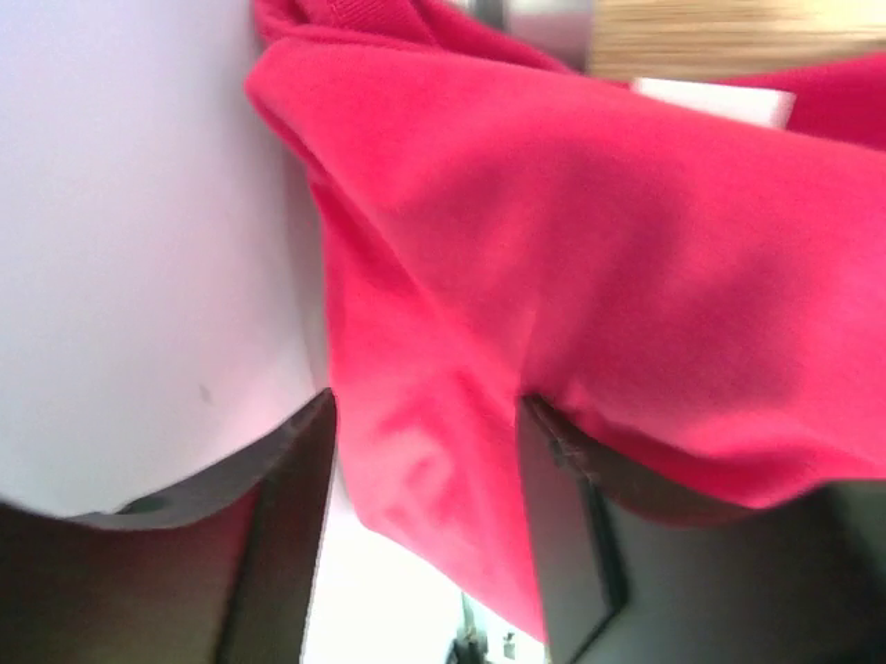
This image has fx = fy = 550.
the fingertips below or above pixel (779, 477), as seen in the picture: above
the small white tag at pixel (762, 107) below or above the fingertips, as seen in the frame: above
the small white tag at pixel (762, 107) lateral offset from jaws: 5.5 cm to the right
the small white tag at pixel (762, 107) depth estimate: 8.7 cm
